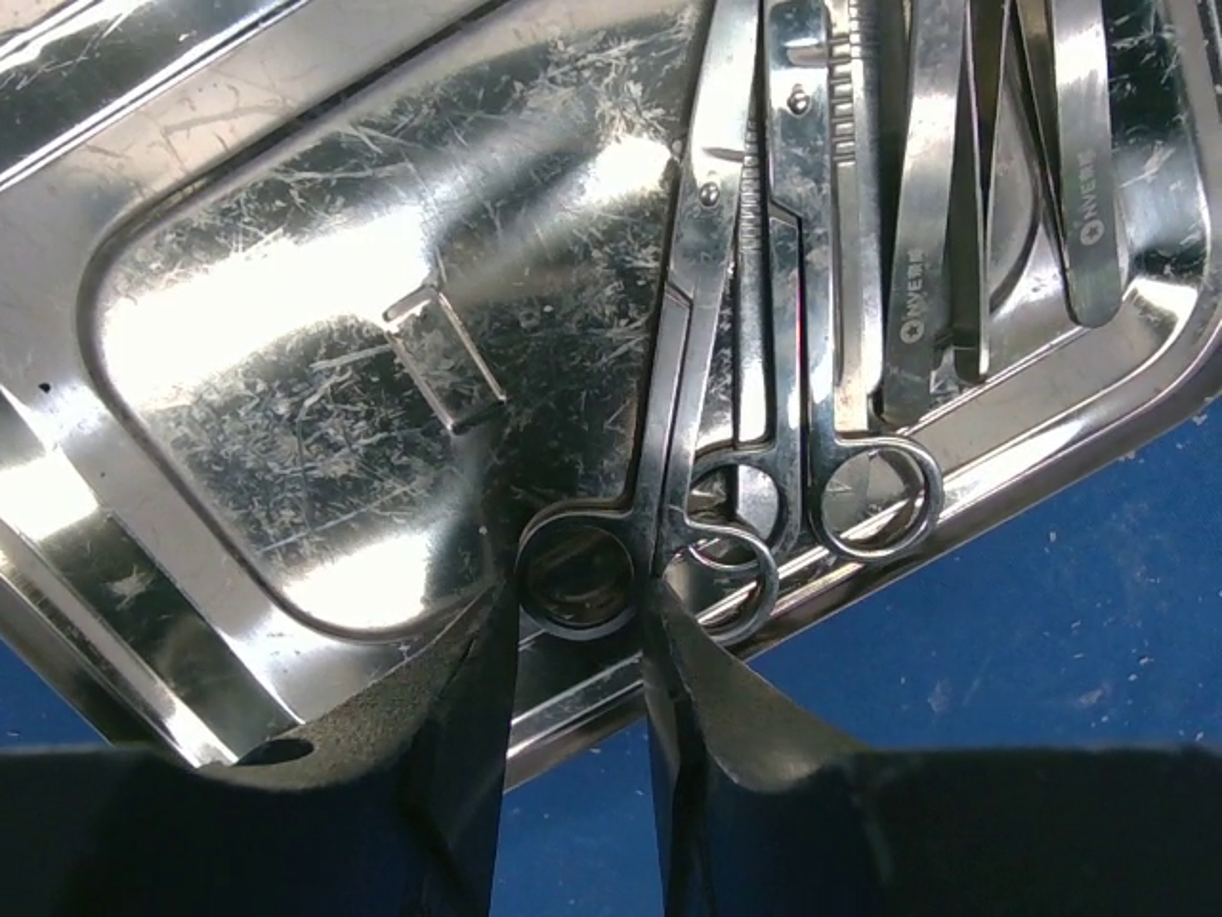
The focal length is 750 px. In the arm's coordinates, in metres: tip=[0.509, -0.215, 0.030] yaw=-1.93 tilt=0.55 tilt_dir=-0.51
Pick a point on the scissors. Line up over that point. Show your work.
Scissors: at (646, 526)
Going straight down, the gripper lands at: (581, 582)
Offset right in the picture ≈ 0.013 m
Offset up in the picture ≈ 0.013 m
Picture right, in the arm's axes = (cos(yaw), sin(yaw)) = (cos(-1.93), sin(-1.93)) = (-0.352, -0.936)
Picture up, in the arm's axes = (-sin(yaw), cos(yaw)) = (0.936, -0.352)
Move = offset right * picture right + offset up * picture up = 0.013 * (-0.352, -0.936) + 0.013 * (0.936, -0.352) = (0.008, -0.017) m
Goal = tip + move = (0.509, -0.215) + (0.008, -0.017) = (0.517, -0.232) m
Distance to move = sqrt(0.008^2 + (-0.017)^2) = 0.019 m
Lined up to begin with (within 0.02 m)? 0.019 < 0.02, so yes
